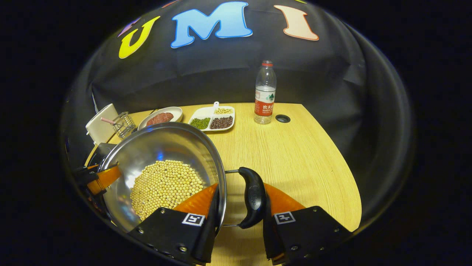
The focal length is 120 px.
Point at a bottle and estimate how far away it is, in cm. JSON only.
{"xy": [266, 79], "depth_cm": 28.6}
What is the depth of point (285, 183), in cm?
21.4
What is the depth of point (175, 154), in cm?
21.3
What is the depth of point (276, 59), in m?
0.35
